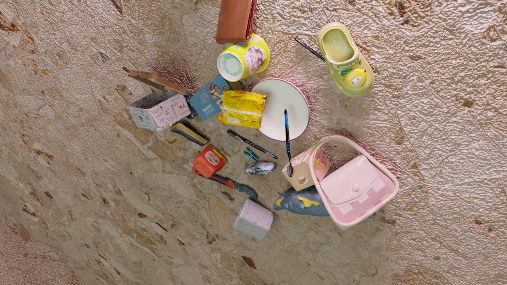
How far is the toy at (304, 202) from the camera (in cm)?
108.9
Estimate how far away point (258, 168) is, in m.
1.149
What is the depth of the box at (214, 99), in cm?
110.6
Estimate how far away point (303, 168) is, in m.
1.008
